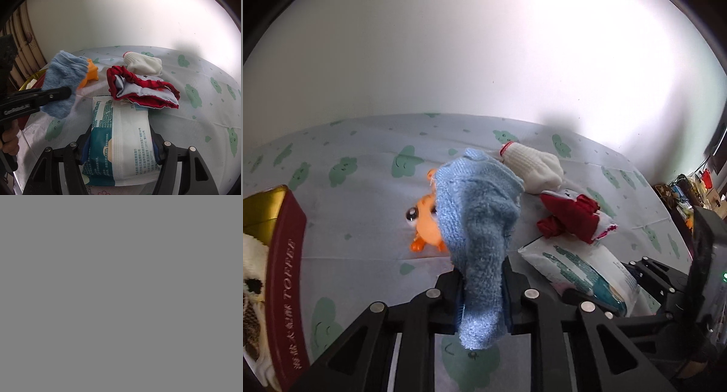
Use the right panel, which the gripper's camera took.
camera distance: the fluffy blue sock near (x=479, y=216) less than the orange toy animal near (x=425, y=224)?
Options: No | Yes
Yes
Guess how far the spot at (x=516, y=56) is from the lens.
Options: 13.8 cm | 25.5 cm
25.5 cm
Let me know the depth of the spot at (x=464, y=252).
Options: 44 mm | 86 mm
86 mm
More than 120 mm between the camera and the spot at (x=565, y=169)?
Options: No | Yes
Yes
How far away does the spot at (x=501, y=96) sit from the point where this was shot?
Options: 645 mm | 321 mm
321 mm
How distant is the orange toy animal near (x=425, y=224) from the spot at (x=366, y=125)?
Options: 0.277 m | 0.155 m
0.277 m
